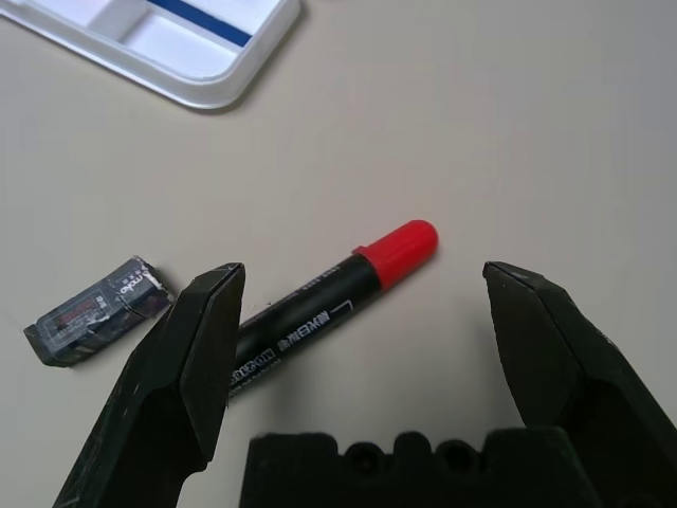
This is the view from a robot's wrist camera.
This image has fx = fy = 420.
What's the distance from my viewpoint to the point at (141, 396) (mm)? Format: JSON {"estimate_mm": 74}
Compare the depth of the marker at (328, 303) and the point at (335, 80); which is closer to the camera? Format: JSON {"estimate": "marker at (328, 303)"}
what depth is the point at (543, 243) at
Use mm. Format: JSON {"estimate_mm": 181}
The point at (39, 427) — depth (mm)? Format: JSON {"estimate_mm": 136}
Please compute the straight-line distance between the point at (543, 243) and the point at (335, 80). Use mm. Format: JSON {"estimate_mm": 121}
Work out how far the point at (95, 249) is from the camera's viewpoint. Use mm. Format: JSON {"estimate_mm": 158}
